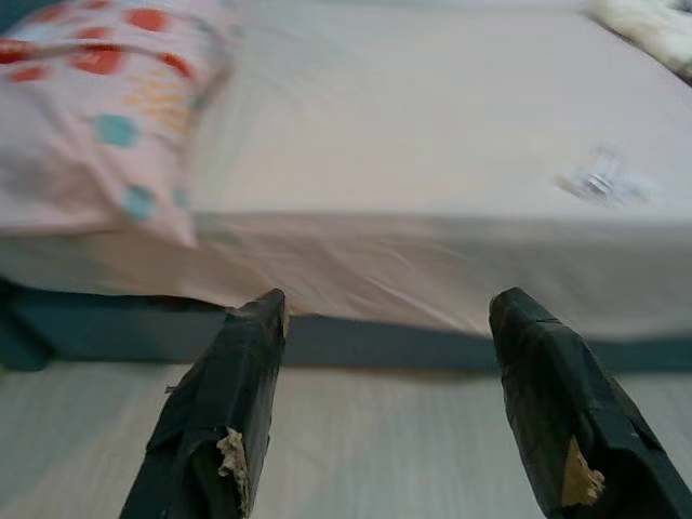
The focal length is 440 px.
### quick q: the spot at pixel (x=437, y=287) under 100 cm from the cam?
Yes.

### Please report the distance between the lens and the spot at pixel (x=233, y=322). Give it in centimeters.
8.6 cm.

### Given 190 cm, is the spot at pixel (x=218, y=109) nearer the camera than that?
Yes.

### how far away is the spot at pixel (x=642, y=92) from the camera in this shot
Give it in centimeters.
85.2 cm.

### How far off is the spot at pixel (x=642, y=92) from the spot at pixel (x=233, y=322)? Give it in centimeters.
102.8 cm.

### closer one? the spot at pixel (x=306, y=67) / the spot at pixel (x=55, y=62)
The spot at pixel (x=55, y=62).

